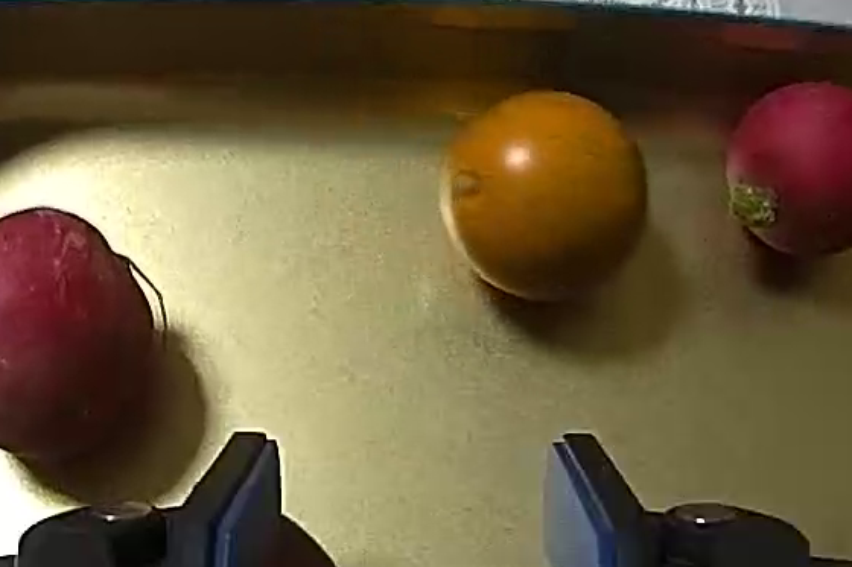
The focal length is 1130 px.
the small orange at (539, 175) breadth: 3.7 centimeters
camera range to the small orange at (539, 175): 19.8 centimeters
